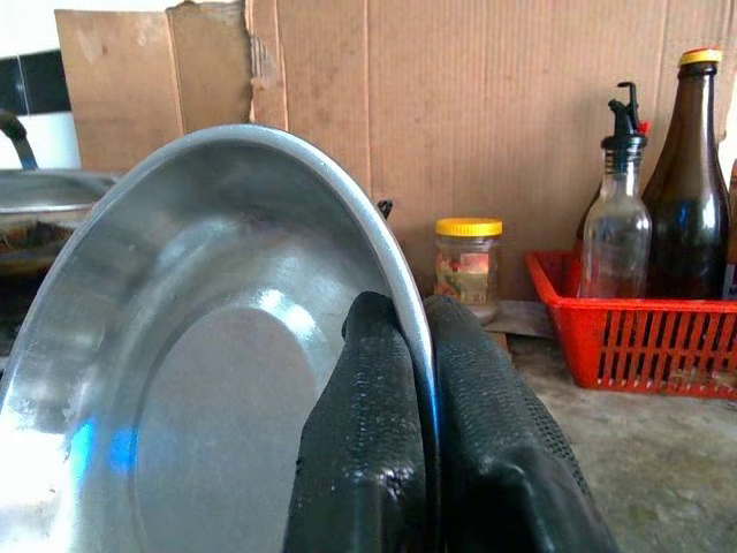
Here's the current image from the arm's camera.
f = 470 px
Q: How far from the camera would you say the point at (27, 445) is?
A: 15.9 cm
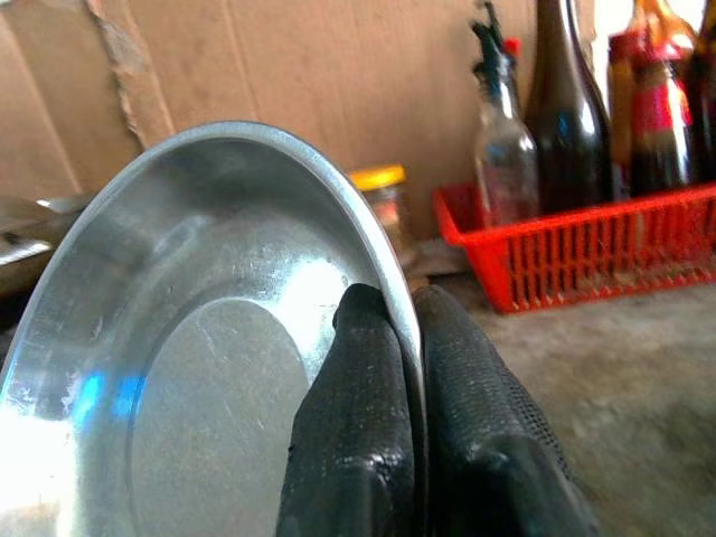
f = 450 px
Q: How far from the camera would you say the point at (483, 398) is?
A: 6.1 cm
